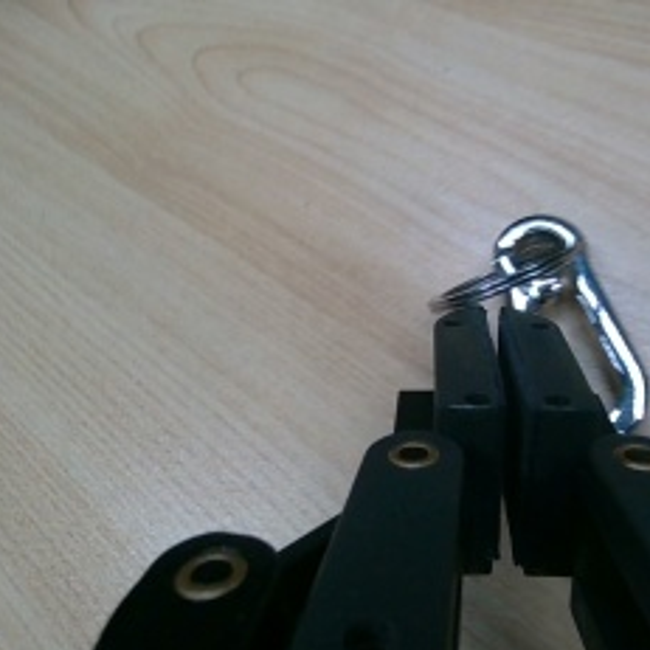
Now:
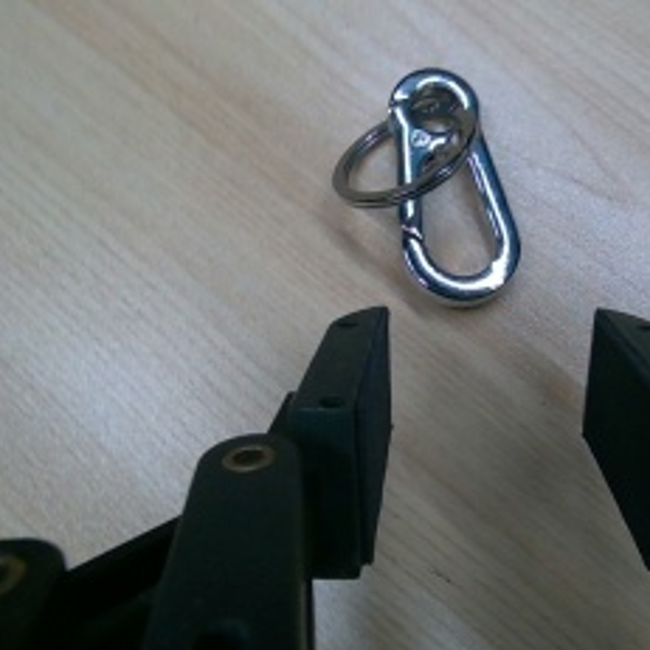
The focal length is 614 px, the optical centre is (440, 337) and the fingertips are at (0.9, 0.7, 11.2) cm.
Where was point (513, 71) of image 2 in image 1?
[614, 210]
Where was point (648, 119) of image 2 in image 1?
out of view
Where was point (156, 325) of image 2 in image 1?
[267, 496]
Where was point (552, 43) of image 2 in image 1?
out of view
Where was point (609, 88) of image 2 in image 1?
out of view
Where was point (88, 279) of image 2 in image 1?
[204, 453]
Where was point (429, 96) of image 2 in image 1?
[534, 243]
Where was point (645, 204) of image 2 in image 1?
out of view
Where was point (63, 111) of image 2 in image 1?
[188, 297]
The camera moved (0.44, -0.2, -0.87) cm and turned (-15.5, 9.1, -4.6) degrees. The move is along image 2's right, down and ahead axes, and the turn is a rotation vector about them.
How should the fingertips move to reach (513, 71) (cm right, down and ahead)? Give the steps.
In image 1: (614, 210)
Lens distortion: small
Without the rotation = (614, 210) rotated by (15.5, -9.1, 4.6) degrees = (540, 42)
Shift in y = 42 − 71 = -29 px
Pixels from centre = 42 − 337 = -295 px
Depth = (focal length × move down − pixels from centre × move ahead) ÷ shift = (614 × (-0.2) − (-295) × (-0.87)) ÷ (-29) = (-122.8 − 256.65) ÷ (-29) = -379.45 ÷ (-29) = 13.1 cm
Right of the camera = (x − centre x) × depth ÷ focal length = (513 − 440) × 13.1 ÷ 614 = 1.6 cm
Down from the camera = (y − centre y) × depth ÷ focal length = (71 − 337) × 13.1 ÷ 614 = -5.7 cm
Offset = (right, down, depth) − fingertips = (1.6, -5.7, 13.1) − (0.9, 0.7, 11.2) = (0.7, -6.4, 1.9) cm
Between the fingers? no
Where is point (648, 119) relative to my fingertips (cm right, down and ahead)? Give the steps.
In image 1: out of view, so can't triangulate
Depth by eye ≈ 12.7 cm
Right of the camera = (x − centre x) × depth ÷ focal length = (648 − 440) × 12.7 ÷ 614 = 4.3 cm
Down from the camera = (y − centre y) × depth ÷ focal length = (119 − 337) × 12.7 ÷ 614 = -4.5 cm
Offset = (right, down, depth) − fingertips = (4.3, -4.5, 12.7) − (0.9, 0.7, 11.2) = (3.4, -5.2, 1.5) cm
Between the fingers? no
